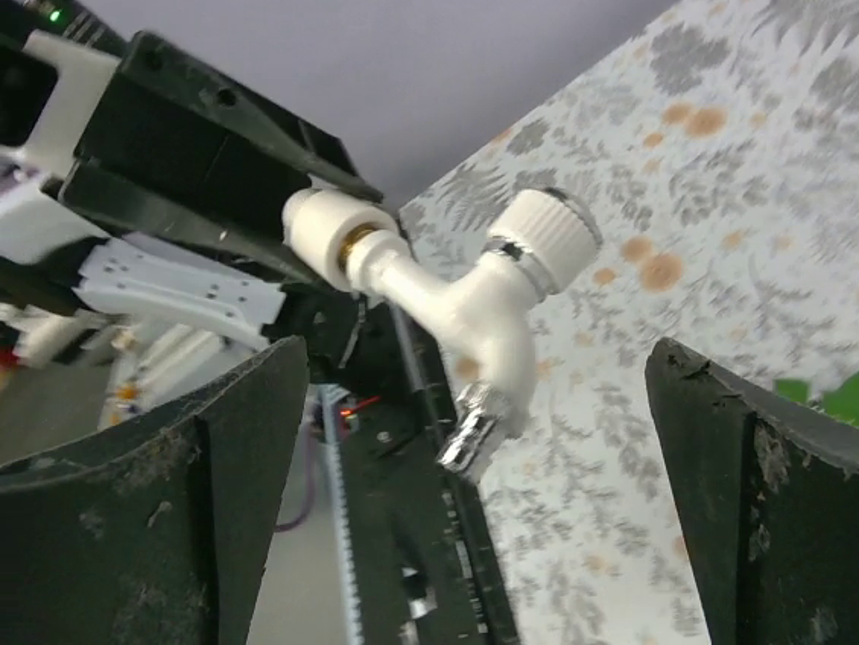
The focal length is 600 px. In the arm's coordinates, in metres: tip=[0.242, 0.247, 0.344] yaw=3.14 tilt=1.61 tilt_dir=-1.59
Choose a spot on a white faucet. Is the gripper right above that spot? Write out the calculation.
White faucet: pixel (490, 285)
Spot straight below the gripper: (725, 617)
Gap right in the image ≈ -0.011 m
Gap up in the image ≈ 0.051 m
Image right, in the arm's axes = (cos(yaw), sin(yaw)) = (cos(3.14), sin(3.14)) = (-1.000, 0.002)
Image up, in the arm's axes = (-sin(yaw), cos(yaw)) = (-0.002, -1.000)
Move = gap right × image right + gap up × image up = -0.011 × (-1.000, 0.002) + 0.051 × (-0.002, -1.000) = (0.011, -0.051) m
Goal = tip + move = (0.242, 0.247) + (0.011, -0.051) = (0.253, 0.196) m
Length of the move = √(0.011² + (-0.051)²) = 0.052 m
Lined up (within 0.02 m)? 0.052 ≥ 0.02, so no
